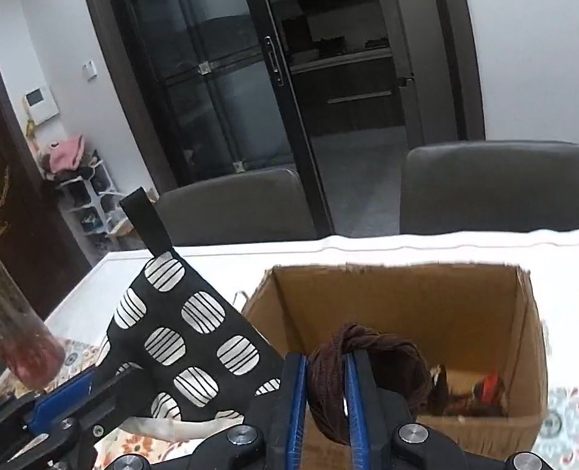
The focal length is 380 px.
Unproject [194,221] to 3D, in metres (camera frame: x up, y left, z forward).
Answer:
(0.032, 0.209, 0.808)

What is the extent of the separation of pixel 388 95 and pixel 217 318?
3.31m

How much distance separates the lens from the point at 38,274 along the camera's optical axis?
1785mm

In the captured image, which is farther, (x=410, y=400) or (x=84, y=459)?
(x=410, y=400)

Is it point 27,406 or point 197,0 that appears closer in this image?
point 27,406

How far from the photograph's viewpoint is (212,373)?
155mm

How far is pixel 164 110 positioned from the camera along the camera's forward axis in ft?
5.71

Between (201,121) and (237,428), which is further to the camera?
(201,121)

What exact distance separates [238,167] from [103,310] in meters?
1.20

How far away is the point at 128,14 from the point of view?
1477 millimetres

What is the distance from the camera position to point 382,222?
206.2 centimetres

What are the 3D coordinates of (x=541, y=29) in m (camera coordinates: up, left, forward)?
(0.714, -0.809, 0.902)

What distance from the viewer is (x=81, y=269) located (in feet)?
6.68

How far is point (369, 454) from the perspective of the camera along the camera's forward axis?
6.9 cm

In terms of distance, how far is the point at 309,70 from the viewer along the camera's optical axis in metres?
3.14

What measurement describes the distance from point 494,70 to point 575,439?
1.20 meters

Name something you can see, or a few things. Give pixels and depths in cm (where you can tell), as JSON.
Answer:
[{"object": "brown twisted fabric ring", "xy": [327, 380]}, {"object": "mitt", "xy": [185, 338], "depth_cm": 15.6}]

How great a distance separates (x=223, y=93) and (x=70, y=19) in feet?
3.23
